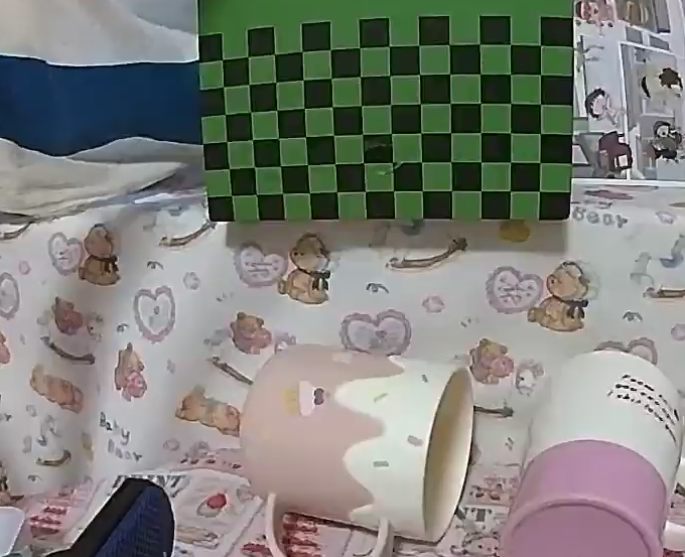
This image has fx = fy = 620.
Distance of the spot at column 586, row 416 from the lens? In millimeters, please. 240 mm.
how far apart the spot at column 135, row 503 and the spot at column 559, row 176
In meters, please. 0.228 m.
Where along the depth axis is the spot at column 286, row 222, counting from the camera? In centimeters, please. 31.6 cm.
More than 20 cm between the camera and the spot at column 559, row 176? Yes.
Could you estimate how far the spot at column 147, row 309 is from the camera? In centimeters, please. 34.9 cm.
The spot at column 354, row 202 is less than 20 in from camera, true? Yes.
